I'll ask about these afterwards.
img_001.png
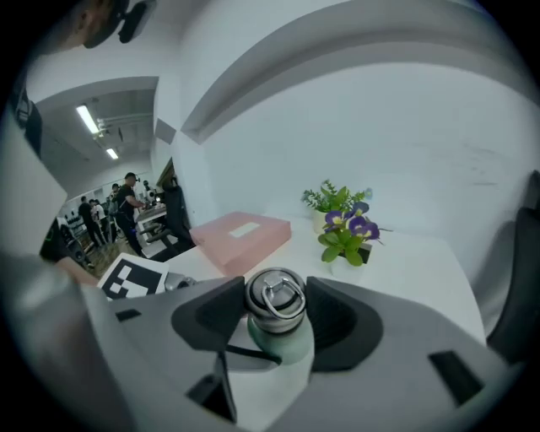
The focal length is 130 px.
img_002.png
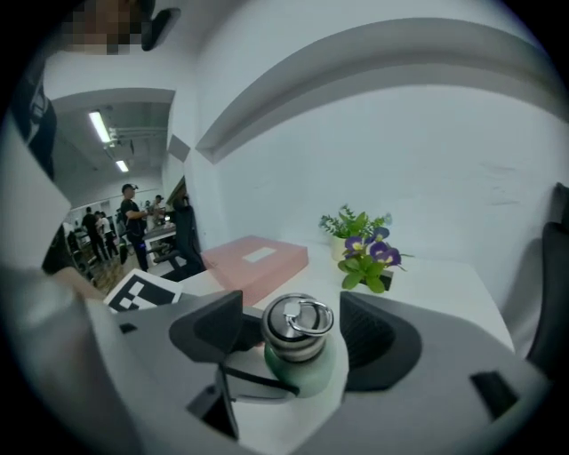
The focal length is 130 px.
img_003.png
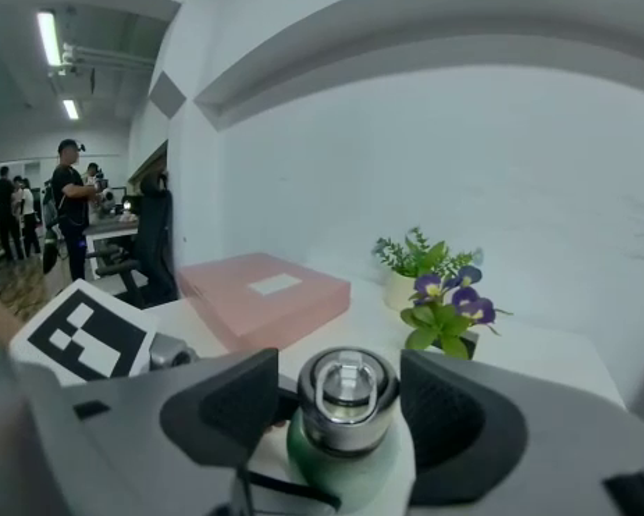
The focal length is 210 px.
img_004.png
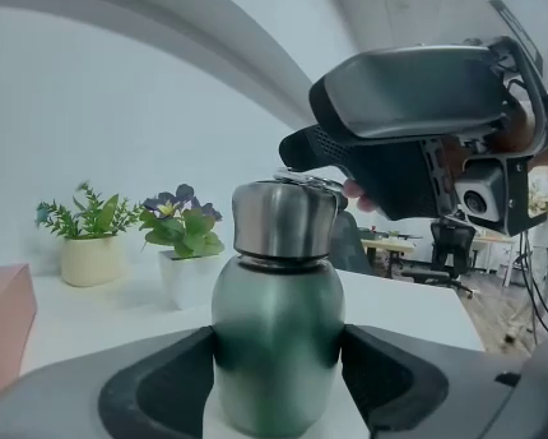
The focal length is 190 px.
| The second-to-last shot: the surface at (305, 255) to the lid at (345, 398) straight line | 64cm |
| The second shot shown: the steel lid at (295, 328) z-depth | 8cm |
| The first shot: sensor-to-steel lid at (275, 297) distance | 10cm |
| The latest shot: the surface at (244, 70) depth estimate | 64cm |
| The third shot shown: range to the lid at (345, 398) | 9cm |
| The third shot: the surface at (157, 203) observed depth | 109cm |
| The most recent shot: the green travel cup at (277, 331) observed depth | 6cm |
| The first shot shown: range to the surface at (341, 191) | 37cm |
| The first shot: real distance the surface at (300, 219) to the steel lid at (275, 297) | 47cm |
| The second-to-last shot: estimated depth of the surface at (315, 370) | 10cm |
